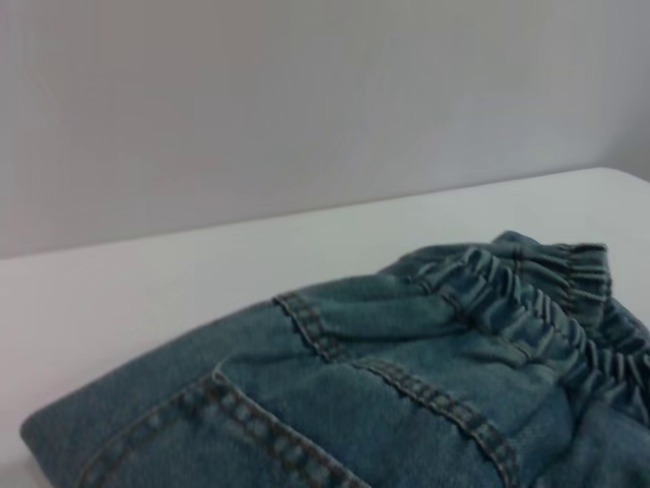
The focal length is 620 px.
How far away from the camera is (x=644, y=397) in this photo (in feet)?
0.805

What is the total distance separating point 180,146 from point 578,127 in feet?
1.322

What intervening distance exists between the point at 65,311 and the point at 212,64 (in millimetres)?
153

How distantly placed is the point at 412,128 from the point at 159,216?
7.92 inches

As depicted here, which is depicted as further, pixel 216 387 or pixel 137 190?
pixel 137 190

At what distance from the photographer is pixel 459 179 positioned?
0.526m

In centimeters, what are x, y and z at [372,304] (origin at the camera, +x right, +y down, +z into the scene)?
(2.2, 2.3, 25.0)

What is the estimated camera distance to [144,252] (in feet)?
1.165

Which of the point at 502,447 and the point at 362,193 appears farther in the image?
the point at 362,193

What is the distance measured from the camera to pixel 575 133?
59.2cm

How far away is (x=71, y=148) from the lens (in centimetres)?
31.9

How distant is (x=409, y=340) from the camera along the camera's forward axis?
0.800 ft

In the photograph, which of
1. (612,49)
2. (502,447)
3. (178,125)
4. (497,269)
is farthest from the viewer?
(612,49)

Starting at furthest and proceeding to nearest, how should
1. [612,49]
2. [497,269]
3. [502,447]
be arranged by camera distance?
[612,49] > [497,269] > [502,447]

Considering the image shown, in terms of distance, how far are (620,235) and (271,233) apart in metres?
0.283

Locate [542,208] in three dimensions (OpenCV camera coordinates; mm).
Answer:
(188, -32, 522)

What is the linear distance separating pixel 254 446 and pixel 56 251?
7.86 inches

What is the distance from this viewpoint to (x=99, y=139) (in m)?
0.326

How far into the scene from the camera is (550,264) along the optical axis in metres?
0.293

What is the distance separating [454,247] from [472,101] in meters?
0.231

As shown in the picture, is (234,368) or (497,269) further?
(497,269)

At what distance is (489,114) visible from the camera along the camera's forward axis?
19.83 inches

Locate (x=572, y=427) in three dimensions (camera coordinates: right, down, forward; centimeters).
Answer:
(9.3, 6.6, 22.9)
